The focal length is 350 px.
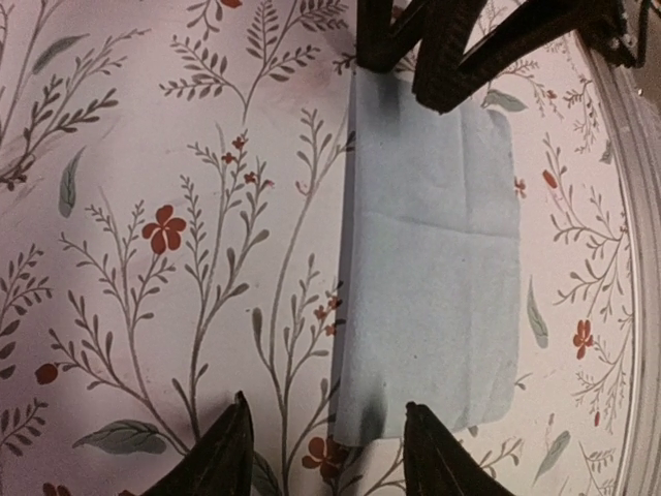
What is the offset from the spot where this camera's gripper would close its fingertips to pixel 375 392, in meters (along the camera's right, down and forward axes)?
(0.015, -0.003, 0.014)

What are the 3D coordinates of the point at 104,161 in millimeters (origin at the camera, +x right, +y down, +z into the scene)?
(-74, -27, 99)

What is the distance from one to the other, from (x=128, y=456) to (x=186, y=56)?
14.0 centimetres

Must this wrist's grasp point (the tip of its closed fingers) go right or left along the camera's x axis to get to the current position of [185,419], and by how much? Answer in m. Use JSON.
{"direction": "left", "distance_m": 0.043}

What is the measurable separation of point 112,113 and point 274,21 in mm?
75

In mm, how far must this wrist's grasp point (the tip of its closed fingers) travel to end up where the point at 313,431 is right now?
11

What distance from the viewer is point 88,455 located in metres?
0.080

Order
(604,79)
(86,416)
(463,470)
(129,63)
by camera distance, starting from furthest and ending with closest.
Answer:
(604,79)
(129,63)
(86,416)
(463,470)

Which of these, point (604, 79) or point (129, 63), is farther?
point (604, 79)

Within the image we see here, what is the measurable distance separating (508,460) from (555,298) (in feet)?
0.242

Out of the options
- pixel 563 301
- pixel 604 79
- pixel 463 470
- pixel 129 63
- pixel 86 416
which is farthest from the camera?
pixel 604 79

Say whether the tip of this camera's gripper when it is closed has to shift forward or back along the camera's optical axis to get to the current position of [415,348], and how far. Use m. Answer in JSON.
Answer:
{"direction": "forward", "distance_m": 0.020}

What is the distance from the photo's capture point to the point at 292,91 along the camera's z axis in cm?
12.1

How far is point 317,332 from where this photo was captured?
107 mm

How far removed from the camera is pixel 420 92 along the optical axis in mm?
101

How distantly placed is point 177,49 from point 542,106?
181 millimetres

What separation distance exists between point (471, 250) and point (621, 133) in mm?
183

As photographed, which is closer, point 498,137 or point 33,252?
point 33,252

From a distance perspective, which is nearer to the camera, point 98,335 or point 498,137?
point 98,335

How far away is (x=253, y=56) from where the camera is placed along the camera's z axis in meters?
0.120

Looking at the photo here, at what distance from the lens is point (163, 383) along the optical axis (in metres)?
0.092

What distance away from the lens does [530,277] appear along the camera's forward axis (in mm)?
132

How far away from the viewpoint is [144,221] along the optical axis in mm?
100

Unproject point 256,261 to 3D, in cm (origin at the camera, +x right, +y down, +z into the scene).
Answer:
(-2.2, 0.6, 10.6)

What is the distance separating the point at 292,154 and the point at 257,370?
0.071 m

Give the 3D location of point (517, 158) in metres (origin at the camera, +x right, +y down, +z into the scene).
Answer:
(0.088, -0.039, 0.143)

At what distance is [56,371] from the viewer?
0.272 ft
